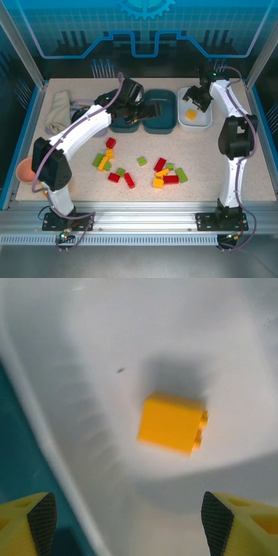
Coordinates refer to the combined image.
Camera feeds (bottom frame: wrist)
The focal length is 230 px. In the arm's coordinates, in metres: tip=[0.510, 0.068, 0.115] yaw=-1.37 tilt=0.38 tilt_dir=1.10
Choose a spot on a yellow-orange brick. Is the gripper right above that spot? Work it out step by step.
Yellow-orange brick: pixel (171, 429)
Spot straight below the gripper: (159, 446)
Offset right in the picture ≈ 0.009 m
Offset up in the picture ≈ 0.013 m
Picture right, in the arm's axes = (cos(yaw), sin(yaw)) = (cos(-1.37), sin(-1.37)) = (0.199, -0.980)
Picture up, in the arm's axes = (-sin(yaw), cos(yaw)) = (0.980, 0.199)
Move = offset right × picture right + offset up × picture up = 0.009 × (0.199, -0.980) + 0.013 × (0.980, 0.199) = (0.015, -0.006) m
New position = tip + move = (0.510, 0.068) + (0.015, -0.006) = (0.525, 0.062) m
Distance to move = √(0.015² + (-0.006)²) = 0.016 m
Lined up (within 0.02 m)? 0.016 < 0.02, so yes
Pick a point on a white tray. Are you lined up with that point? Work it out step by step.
White tray: pixel (78, 365)
Spot straight below the gripper: (159, 446)
Offset right in the picture ≈ -0.071 m
Offset up in the picture ≈ 0.057 m
Picture right, in the arm's axes = (cos(yaw), sin(yaw)) = (cos(-1.37), sin(-1.37)) = (0.199, -0.980)
Picture up, in the arm's axes = (-sin(yaw), cos(yaw)) = (0.980, 0.199)
Move = offset right × picture right + offset up × picture up = -0.071 × (0.199, -0.980) + 0.057 × (0.980, 0.199) = (0.042, 0.081) m
New position = tip + move = (0.510, 0.068) + (0.042, 0.081) = (0.552, 0.149) m
Distance to move = √(0.042² + 0.081²) = 0.091 m
Lined up (within 0.02 m)? 0.091 ≥ 0.02, so no
